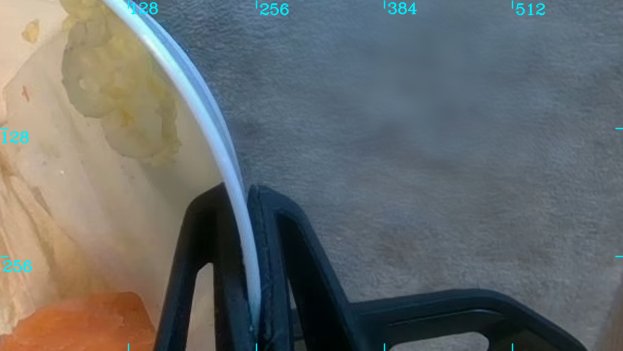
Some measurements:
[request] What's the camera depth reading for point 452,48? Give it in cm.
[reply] 73.5 centimeters
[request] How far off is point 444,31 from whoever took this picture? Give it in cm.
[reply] 72.9 centimeters
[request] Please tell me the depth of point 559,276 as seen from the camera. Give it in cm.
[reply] 82.3 centimeters
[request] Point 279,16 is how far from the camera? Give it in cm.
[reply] 71.6 centimeters
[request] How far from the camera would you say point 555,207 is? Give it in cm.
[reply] 79.6 centimeters
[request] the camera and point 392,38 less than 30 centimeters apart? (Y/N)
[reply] N
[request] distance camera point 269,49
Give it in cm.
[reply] 72.7 centimeters
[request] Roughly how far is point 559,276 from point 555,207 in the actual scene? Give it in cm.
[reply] 8.6 centimeters
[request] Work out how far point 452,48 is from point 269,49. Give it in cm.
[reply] 18.5 centimeters
